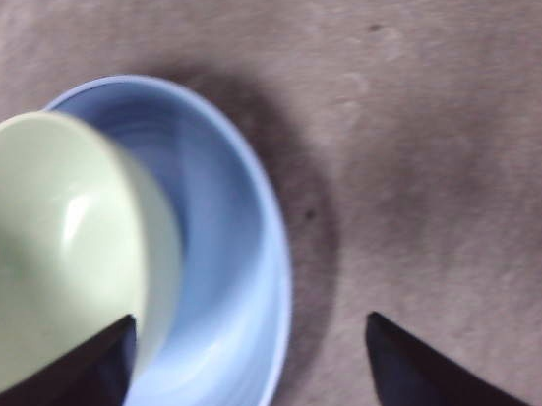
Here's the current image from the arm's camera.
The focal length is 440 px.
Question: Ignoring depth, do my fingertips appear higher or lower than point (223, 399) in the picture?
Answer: higher

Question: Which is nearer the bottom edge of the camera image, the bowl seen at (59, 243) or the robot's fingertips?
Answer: the robot's fingertips

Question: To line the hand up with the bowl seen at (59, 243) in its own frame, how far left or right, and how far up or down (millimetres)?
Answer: left: 109, down: 31

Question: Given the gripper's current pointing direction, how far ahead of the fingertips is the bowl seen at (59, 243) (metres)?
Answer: 0.127

